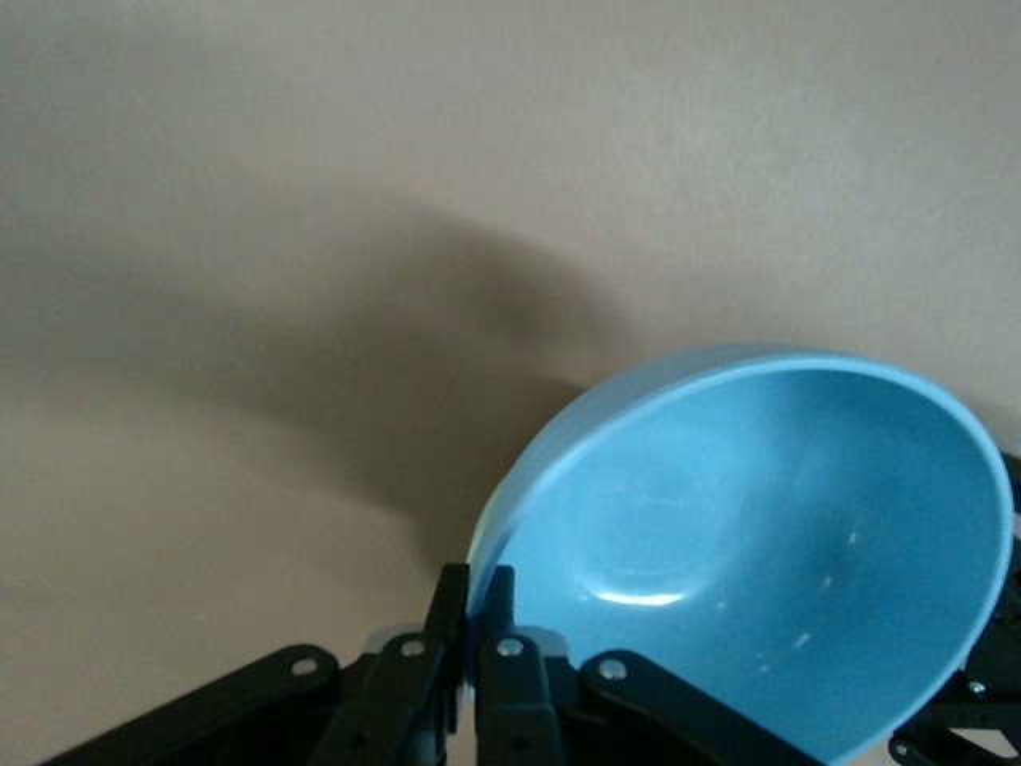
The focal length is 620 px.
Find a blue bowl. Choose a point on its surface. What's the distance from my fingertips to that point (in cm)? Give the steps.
Where the fingertips would meet: pixel (476, 623), depth: about 16.4 cm
Blue bowl: pixel (774, 519), depth: about 19.5 cm
Ahead = object depth - fingertip depth = 19.5 - 16.4 = 3.1 cm
Right of the fingertips: about 9.2 cm
Down from the fingertips: about -2.1 cm
Total distance = sqrt(ahead^2 + right^2 + down^2) = sqrt(3.1^2 + 9.2^2 + (-2.1)^2) = 9.9 cm
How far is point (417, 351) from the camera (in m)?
0.263
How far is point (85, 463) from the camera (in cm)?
26.6
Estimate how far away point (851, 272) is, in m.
0.272
